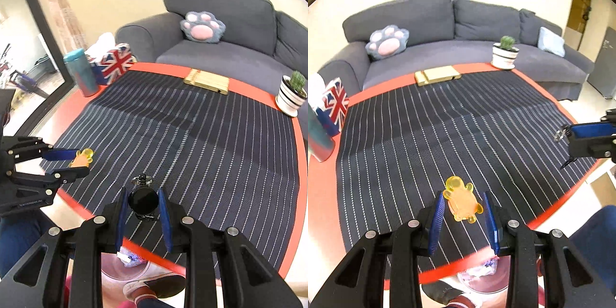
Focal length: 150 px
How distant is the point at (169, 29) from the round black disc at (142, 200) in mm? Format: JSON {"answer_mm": 899}
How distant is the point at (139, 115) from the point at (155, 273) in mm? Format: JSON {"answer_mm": 649}
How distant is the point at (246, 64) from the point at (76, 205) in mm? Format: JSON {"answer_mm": 846}
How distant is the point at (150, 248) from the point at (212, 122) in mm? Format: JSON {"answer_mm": 275}
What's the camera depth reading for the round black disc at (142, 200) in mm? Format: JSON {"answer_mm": 118}
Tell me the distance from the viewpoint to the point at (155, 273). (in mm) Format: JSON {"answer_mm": 519}
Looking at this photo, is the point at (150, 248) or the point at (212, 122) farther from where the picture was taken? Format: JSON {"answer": "point at (212, 122)"}
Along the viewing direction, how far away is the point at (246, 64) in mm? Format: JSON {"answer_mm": 526}
